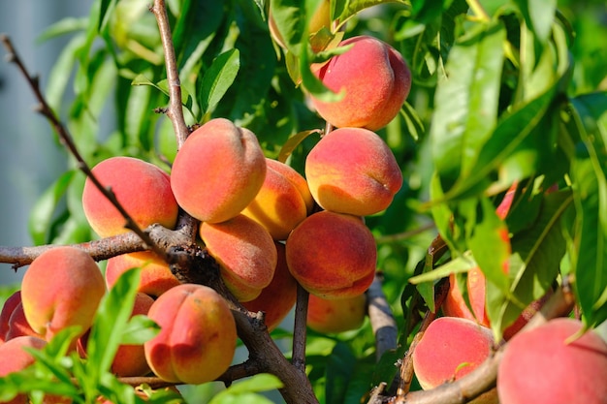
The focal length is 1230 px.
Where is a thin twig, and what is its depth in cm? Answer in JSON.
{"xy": [300, 328], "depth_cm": 92.2}
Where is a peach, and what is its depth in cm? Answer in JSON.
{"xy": [217, 170], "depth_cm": 85.7}
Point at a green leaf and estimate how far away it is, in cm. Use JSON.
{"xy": [466, 102], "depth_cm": 73.9}
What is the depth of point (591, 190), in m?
0.729
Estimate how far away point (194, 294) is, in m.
0.804
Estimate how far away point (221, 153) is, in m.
0.856
